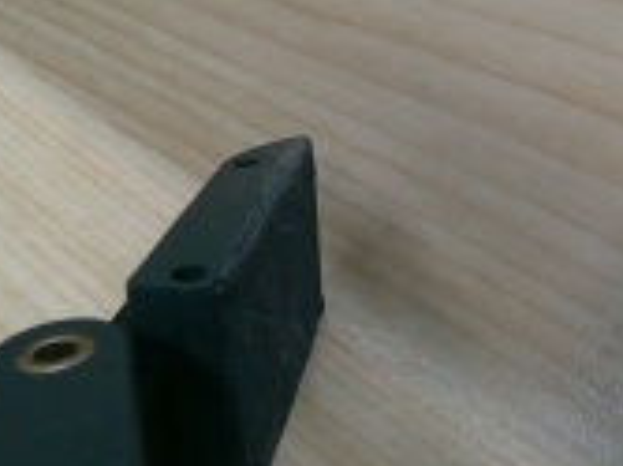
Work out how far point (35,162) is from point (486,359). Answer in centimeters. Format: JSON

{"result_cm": 7.1}

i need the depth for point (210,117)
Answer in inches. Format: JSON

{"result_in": 4.9}

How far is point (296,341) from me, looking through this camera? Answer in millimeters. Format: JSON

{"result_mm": 87}

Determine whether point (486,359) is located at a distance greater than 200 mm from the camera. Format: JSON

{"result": false}

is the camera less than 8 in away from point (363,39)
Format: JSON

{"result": true}

